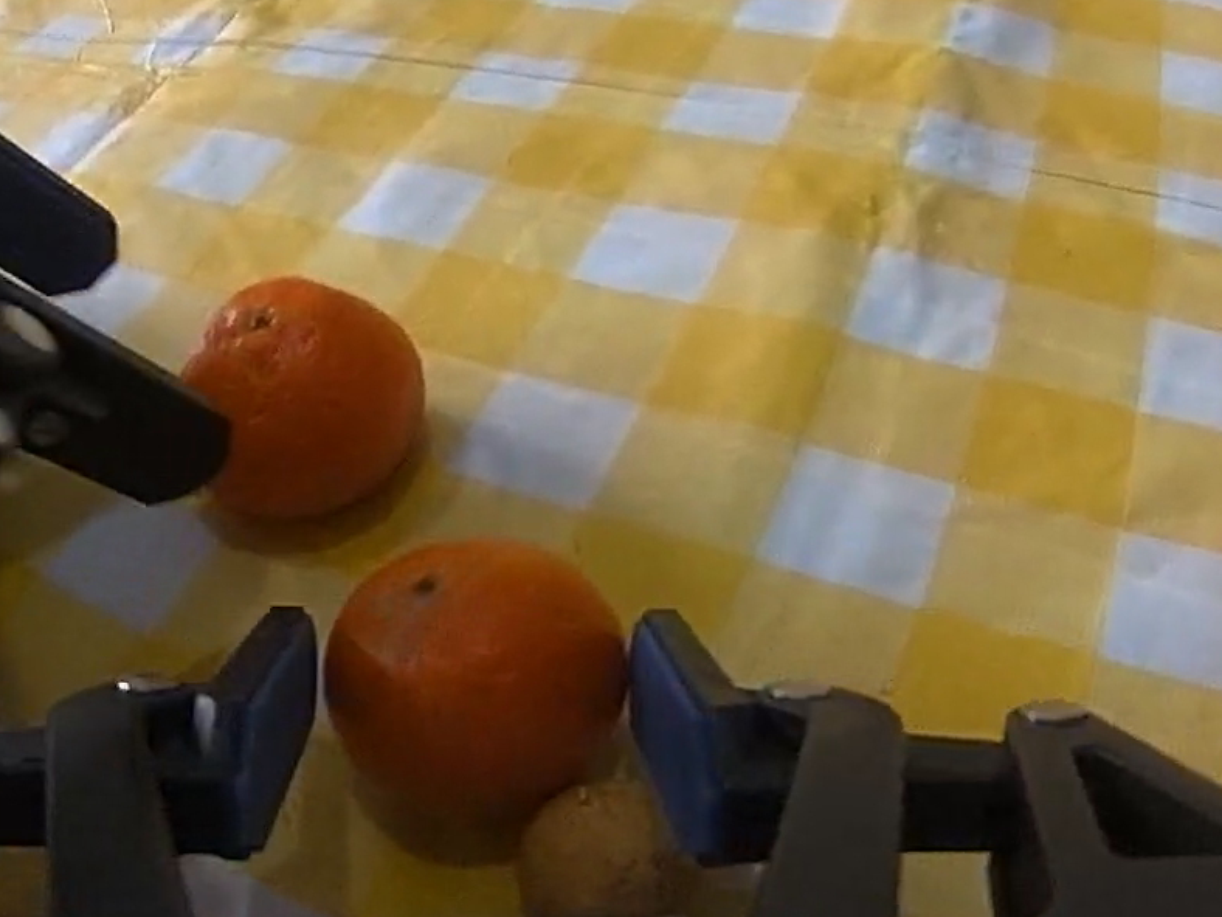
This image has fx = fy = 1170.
From where the picture was taken, the orange is about thirteen centimetres away.
From the image, the width of the orange is estimated at four centimetres.
